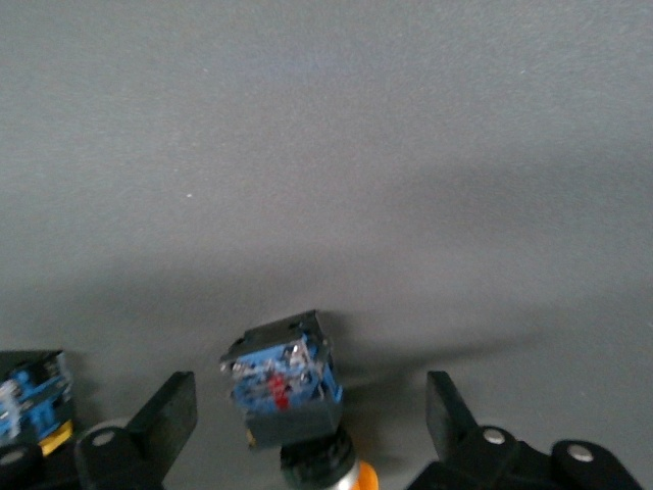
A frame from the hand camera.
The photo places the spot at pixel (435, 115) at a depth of 0.144 meters.
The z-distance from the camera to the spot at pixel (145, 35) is 0.149 meters.
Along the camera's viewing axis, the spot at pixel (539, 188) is 0.146 meters out.
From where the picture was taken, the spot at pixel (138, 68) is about 0.152 meters away.
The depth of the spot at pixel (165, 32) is 0.148 meters.
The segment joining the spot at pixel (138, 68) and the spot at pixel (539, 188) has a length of 0.159 meters.
